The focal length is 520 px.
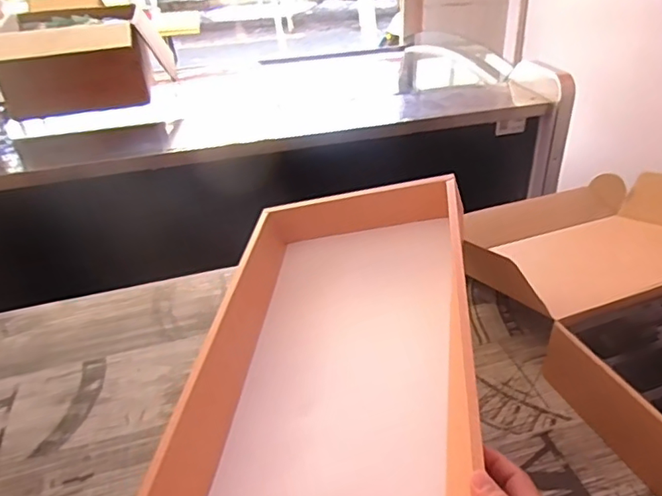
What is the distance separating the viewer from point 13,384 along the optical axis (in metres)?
0.667

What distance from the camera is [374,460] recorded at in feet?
1.548

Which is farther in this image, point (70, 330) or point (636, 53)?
point (636, 53)

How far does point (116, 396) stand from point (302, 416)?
0.251 meters

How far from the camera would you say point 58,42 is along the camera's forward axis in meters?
1.198

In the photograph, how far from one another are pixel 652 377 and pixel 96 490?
57.5 cm

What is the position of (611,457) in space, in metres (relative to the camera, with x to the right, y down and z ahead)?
(0.285, 0.213, 0.505)

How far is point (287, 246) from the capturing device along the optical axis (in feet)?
2.498

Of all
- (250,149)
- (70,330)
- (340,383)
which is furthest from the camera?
(250,149)

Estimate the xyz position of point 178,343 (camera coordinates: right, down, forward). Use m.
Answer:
(-0.201, 0.127, 0.706)

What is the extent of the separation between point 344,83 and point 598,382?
2.145 metres

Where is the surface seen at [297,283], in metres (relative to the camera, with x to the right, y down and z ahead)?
(-0.040, 0.045, 0.657)

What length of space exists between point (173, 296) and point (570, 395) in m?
0.561

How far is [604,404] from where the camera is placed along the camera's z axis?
0.512 m

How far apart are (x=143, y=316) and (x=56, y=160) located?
59.1 cm

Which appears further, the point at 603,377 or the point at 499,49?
the point at 499,49

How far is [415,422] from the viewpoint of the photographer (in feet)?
1.628

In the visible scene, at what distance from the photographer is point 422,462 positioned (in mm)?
465

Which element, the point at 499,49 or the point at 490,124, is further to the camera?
the point at 499,49

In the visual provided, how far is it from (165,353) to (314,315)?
215mm

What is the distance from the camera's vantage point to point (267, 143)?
3.653 ft

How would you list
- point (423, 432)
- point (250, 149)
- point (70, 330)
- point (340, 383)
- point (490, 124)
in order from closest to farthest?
point (423, 432) → point (340, 383) → point (70, 330) → point (250, 149) → point (490, 124)

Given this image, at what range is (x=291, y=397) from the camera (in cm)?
53.9
